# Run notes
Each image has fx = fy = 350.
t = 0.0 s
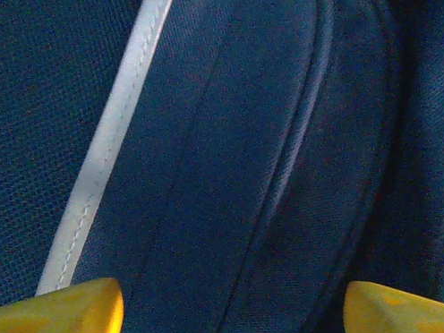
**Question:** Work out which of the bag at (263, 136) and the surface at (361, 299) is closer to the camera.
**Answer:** That's the surface at (361, 299).

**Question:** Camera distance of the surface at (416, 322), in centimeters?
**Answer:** Roughly 6.8 centimetres from the viewpoint.

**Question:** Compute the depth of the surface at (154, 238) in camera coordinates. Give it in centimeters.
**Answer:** Its depth is about 11.1 centimetres.

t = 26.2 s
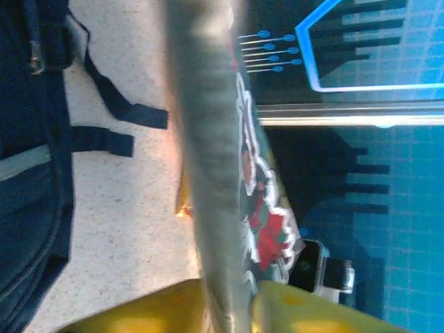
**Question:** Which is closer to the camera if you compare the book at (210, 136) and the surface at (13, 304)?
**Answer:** That would be the book at (210, 136).

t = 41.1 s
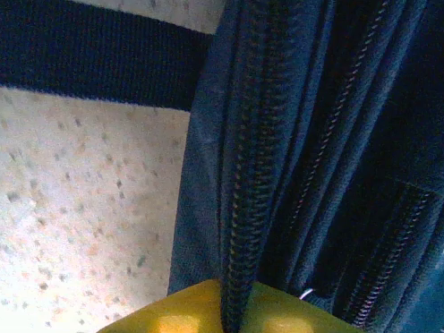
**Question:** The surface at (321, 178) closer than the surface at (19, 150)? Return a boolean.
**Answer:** True

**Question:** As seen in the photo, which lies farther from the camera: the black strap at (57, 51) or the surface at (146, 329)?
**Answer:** The black strap at (57, 51) is farther.

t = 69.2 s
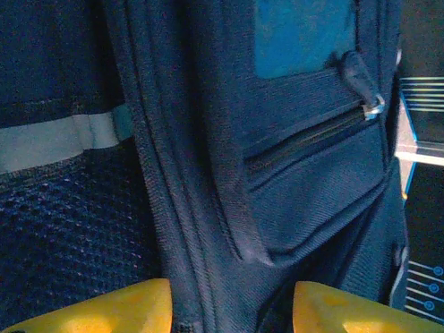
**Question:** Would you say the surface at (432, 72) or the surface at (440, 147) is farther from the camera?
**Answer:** The surface at (440, 147), it's more distant.

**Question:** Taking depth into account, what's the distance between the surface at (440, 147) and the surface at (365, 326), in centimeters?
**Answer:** I'd say 83.5 centimetres.

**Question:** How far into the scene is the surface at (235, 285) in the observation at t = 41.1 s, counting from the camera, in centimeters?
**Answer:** About 7.1 centimetres from the camera.

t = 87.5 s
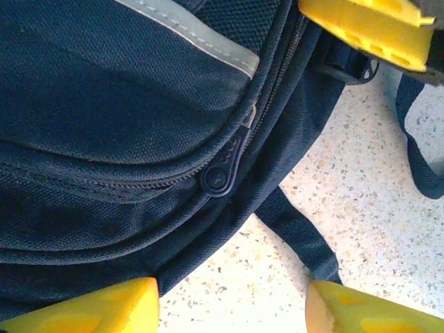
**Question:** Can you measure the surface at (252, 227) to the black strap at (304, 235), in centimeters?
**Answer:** 3.5 centimetres

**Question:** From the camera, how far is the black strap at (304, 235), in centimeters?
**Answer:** That's 22.5 centimetres.

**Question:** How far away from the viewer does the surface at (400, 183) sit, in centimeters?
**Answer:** Depth: 24.9 centimetres.

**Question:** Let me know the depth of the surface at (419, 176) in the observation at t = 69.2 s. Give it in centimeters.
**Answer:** 79.6 centimetres or so.

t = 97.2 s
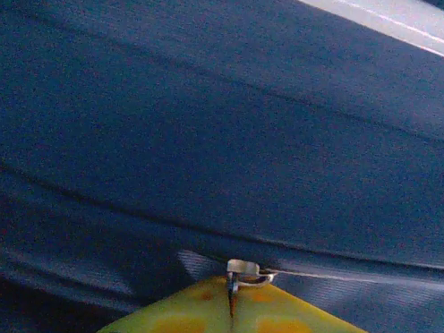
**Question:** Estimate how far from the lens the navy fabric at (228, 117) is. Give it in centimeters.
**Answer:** The camera is 9.0 centimetres from the navy fabric at (228, 117).

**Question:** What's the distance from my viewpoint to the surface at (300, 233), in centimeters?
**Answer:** Approximately 9.9 centimetres.

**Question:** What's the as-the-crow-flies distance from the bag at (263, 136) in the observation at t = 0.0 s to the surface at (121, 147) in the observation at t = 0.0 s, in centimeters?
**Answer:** The distance is about 4.6 centimetres.

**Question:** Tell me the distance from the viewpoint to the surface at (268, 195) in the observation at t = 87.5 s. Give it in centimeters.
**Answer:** 22.1 centimetres or so.

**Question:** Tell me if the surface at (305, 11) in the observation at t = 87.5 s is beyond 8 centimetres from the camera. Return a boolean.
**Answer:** True

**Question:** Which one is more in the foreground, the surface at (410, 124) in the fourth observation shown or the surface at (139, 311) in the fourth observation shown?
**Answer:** I'd say the surface at (139, 311) in the fourth observation shown.

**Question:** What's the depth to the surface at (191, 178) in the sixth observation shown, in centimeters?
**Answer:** 9.1 centimetres or so.

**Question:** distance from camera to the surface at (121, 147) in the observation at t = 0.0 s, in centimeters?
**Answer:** Roughly 11.2 centimetres from the viewpoint.

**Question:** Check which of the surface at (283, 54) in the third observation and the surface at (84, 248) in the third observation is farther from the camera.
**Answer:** Probably the surface at (84, 248) in the third observation.

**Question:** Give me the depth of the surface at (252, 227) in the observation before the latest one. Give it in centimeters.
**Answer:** 21.7 centimetres or so.

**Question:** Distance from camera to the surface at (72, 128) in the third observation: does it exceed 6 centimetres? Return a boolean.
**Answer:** True

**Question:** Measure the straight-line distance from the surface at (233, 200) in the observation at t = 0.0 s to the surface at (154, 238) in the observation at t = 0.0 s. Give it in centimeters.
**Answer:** 2.9 centimetres

